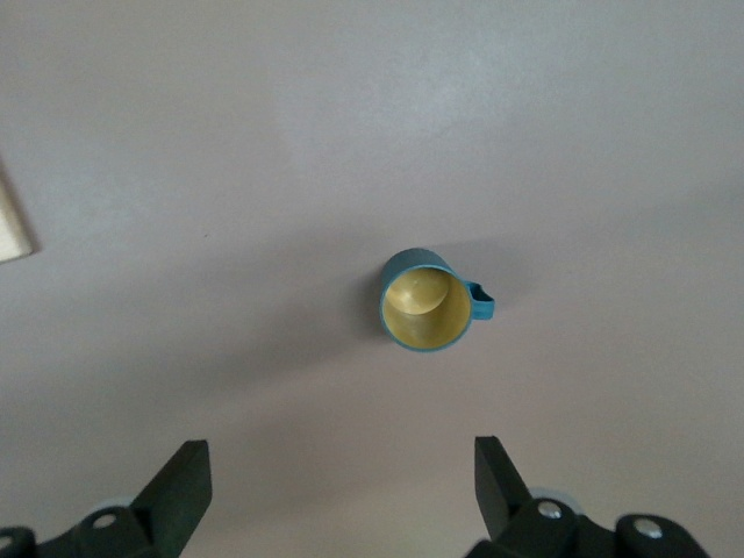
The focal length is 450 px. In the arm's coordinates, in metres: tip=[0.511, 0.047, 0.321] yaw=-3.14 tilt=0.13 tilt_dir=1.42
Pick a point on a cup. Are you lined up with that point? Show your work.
Cup: at (430, 307)
Where the gripper would land: (367, 262)
Offset right in the picture ≈ 0.068 m
Offset up in the picture ≈ -0.050 m
Picture right, in the arm's axes = (cos(yaw), sin(yaw)) = (cos(-3.14), sin(-3.14)) = (-1.000, -0.002)
Picture up, in the arm's axes = (-sin(yaw), cos(yaw)) = (0.002, -1.000)
Move = offset right × picture right + offset up × picture up = 0.068 × (-1.000, -0.002) + (-0.050) × (0.002, -1.000) = (-0.068, 0.050) m
Goal = tip + move = (0.511, 0.047) + (-0.068, 0.050) = (0.443, 0.097) m
Length of the move = √((-0.068)² + 0.050²) = 0.084 m
Lined up (within 0.02 m)? 0.084 ≥ 0.02, so no
